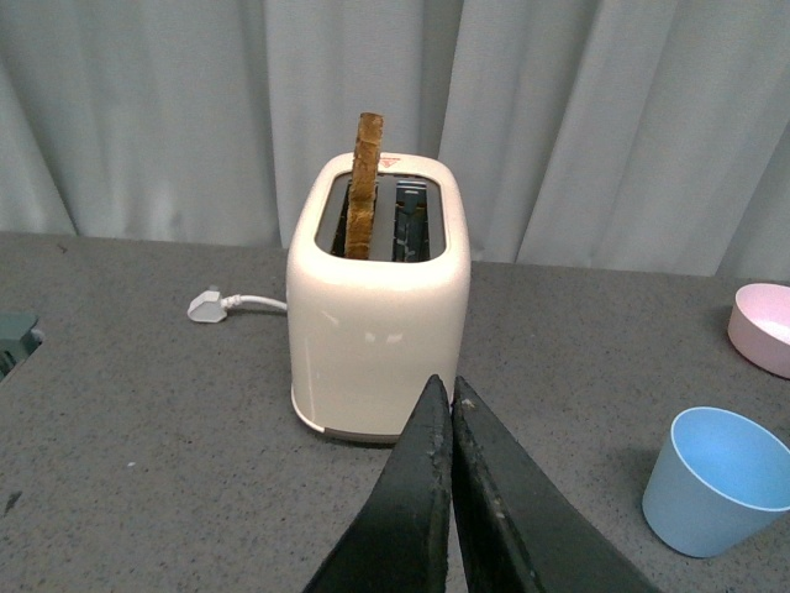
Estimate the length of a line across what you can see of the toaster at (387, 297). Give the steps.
True span ≈ 12.0 cm
Endpoints: (286, 297), (467, 297)
Span in the image = 467 − 286 = 181 px
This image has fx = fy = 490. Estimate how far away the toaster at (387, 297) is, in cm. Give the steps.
Depth = focal length × true span / span in the image = 490 × 12.0 / 181 = 32.5 cm
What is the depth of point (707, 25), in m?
0.467
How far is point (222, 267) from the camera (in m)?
0.600
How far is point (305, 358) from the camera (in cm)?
35.0
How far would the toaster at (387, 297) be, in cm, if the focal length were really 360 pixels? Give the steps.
Depth = focal length × true span / span in the image = 360 × 12.0 / 181 = 23.9 cm
